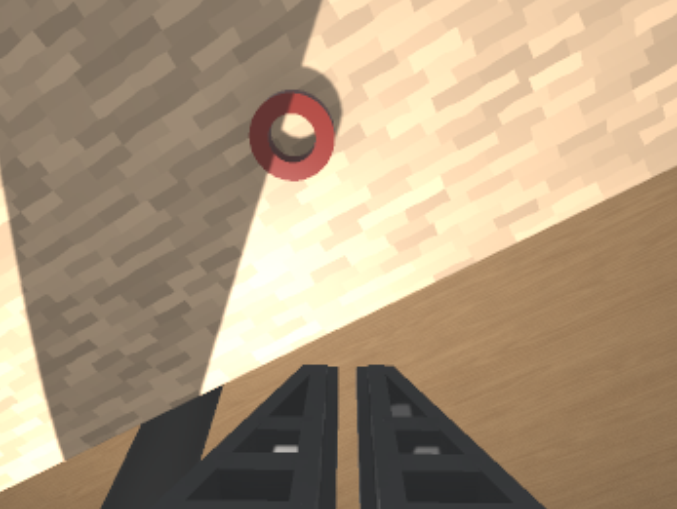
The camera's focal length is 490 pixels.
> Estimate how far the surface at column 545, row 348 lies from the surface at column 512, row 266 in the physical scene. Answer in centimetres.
Just about 24.8 cm.
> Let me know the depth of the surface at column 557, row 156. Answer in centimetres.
I'd say 36.4 cm.
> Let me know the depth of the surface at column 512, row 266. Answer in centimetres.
Estimated at 109.3 cm.
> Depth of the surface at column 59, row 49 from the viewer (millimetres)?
I'd estimate 333 mm.
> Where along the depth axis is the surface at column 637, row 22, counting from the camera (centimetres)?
That's 33.0 cm.
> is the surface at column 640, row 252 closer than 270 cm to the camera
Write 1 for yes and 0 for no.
1
